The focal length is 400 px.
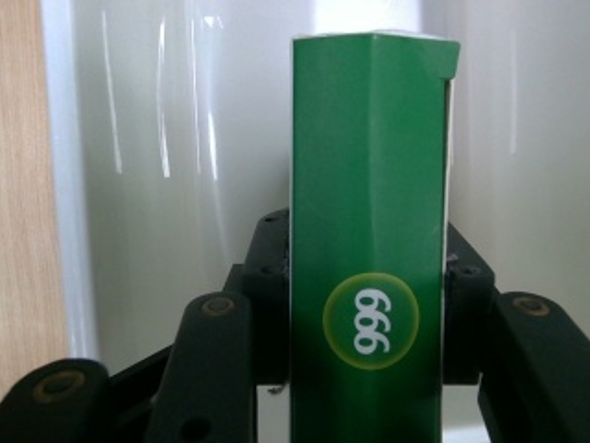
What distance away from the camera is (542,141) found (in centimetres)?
22.5

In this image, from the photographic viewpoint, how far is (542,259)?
231 mm

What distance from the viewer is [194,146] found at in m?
0.224

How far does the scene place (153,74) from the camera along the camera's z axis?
0.219 meters

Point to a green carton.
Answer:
(369, 229)

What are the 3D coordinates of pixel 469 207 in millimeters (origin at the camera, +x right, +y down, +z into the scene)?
(103, -8, 231)

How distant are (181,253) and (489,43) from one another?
0.212 metres

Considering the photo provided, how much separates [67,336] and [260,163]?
0.471 ft

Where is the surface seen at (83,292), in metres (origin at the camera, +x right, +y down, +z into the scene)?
(-0.115, 0.039, 0.226)

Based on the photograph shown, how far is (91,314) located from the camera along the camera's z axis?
22.7 cm

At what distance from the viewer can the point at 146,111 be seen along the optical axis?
0.723 feet

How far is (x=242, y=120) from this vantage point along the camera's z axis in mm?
225

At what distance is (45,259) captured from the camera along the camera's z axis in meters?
0.224

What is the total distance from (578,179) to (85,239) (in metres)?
0.282

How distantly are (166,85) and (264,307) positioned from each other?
0.178 metres
